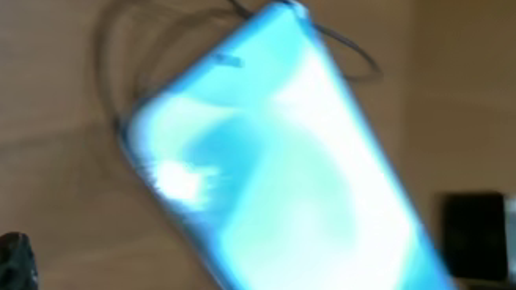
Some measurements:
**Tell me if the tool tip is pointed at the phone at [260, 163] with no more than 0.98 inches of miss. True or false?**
true

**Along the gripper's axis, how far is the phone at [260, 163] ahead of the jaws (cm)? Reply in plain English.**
The forward distance from the fingertips along the gripper's axis to the phone at [260, 163] is 4.8 centimeters.

